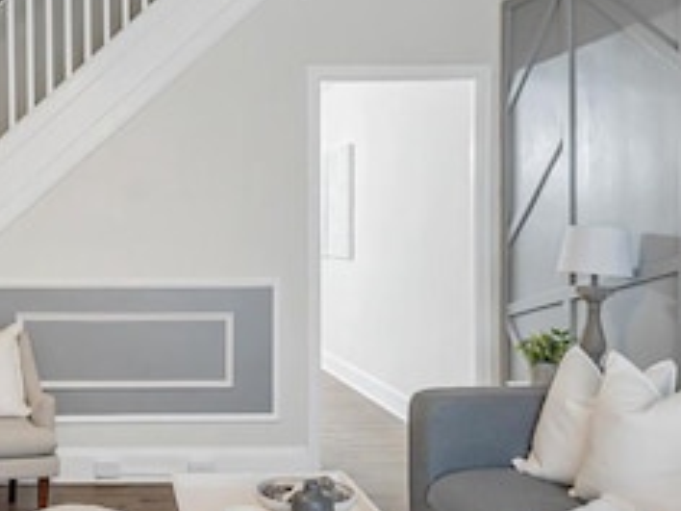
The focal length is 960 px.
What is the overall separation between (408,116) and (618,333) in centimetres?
303

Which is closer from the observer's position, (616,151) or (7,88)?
(616,151)

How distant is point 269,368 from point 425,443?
1.73m

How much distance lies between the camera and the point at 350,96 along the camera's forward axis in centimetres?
810

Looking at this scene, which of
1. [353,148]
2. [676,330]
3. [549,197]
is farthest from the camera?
[353,148]

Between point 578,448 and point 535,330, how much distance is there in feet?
5.79

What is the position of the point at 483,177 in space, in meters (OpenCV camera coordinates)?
(0.72, -0.42, 5.43)

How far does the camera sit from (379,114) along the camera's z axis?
297 inches

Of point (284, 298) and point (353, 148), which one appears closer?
point (284, 298)

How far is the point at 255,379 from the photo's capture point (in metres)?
5.08

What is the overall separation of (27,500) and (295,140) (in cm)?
229

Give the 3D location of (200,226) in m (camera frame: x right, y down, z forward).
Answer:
(-0.74, -0.15, 5.02)

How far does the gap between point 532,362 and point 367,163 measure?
3743mm

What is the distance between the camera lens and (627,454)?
3.02 metres

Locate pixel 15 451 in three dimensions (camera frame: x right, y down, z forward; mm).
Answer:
(-1323, 809, 3771)

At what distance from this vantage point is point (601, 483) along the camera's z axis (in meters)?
3.05

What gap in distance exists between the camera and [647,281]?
4064mm

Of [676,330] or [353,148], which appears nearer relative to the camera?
[676,330]

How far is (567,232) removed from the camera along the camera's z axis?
170 inches

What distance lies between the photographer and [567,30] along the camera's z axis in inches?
183

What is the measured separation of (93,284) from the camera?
15.9 ft

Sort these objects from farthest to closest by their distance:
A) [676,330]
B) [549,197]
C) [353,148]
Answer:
[353,148] > [549,197] > [676,330]

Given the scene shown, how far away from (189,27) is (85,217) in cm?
113
